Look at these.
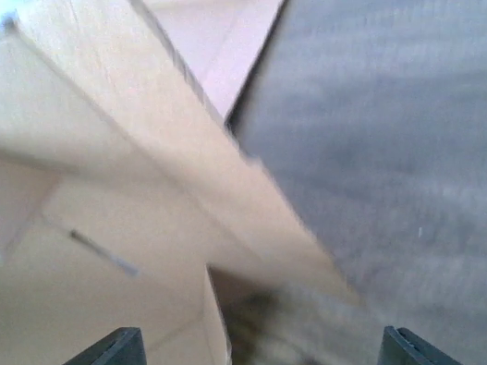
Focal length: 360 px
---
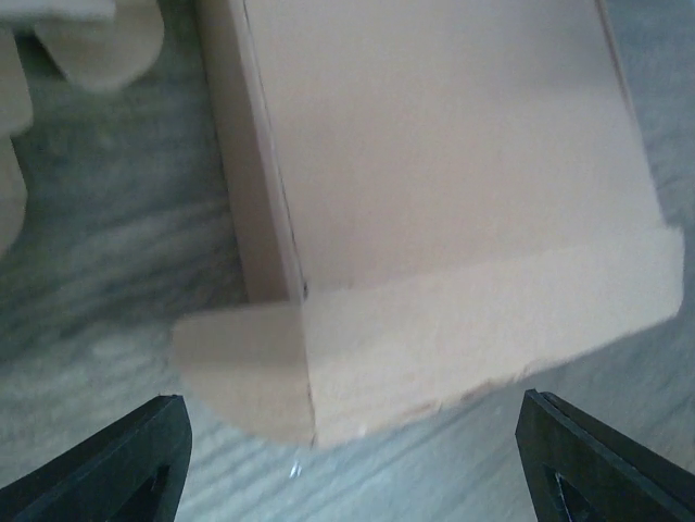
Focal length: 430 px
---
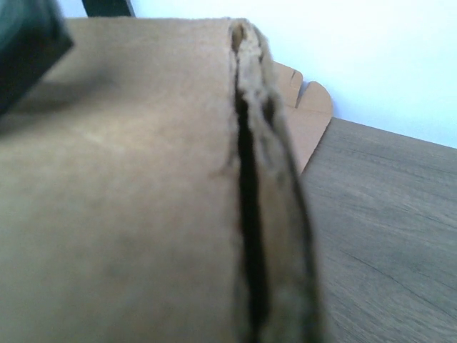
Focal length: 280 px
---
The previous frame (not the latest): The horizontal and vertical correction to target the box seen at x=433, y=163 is 1.5 inches right and 1.2 inches up.
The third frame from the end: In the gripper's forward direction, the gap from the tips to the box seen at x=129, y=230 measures 3.2 inches.
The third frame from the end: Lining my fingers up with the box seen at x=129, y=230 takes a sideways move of 2.5 inches left.
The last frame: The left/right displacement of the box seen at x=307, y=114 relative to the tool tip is 4.7 inches right.
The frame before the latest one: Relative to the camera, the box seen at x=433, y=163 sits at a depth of 7.7 inches.
